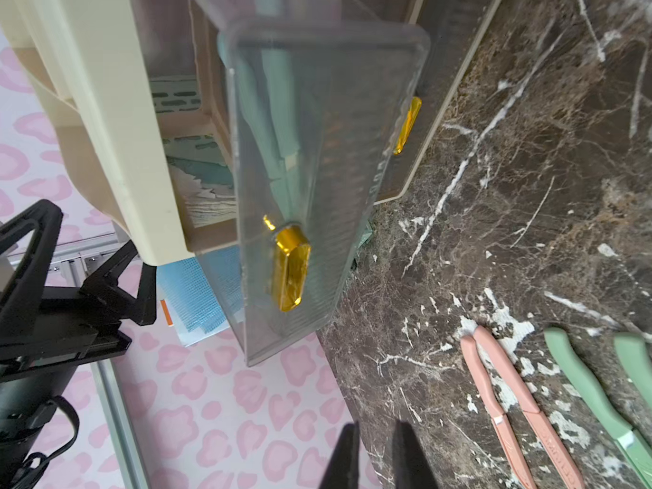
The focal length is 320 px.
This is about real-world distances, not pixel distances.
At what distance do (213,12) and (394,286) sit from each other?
384mm

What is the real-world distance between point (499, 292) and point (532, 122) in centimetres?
14.1

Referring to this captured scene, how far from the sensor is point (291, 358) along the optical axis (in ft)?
2.543

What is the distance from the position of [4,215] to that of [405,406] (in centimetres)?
70.5

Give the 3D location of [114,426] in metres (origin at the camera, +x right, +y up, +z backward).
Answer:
(-0.371, -0.304, -0.619)

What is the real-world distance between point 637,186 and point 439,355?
26.9cm

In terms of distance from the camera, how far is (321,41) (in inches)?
3.43

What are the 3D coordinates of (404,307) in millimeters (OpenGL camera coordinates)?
(109, -81, -421)

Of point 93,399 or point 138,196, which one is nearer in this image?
point 138,196

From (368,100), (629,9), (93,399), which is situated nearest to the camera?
(368,100)

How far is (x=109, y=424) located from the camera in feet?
2.032

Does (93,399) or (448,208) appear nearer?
(448,208)

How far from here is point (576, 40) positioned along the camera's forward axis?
0.614 ft

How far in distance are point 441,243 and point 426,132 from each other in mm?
110

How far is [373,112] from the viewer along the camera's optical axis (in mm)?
112

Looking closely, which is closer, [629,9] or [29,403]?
[629,9]

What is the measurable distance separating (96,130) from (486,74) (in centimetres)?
25.8

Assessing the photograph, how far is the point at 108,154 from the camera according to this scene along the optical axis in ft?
0.588

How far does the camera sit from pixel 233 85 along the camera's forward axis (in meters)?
0.082

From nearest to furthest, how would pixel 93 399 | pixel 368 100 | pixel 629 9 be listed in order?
1. pixel 368 100
2. pixel 629 9
3. pixel 93 399

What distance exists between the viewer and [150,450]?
64.6 centimetres

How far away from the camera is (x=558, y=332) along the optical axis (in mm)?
230

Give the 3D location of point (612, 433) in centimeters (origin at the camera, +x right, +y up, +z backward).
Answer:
(22.2, -13.7, -21.1)
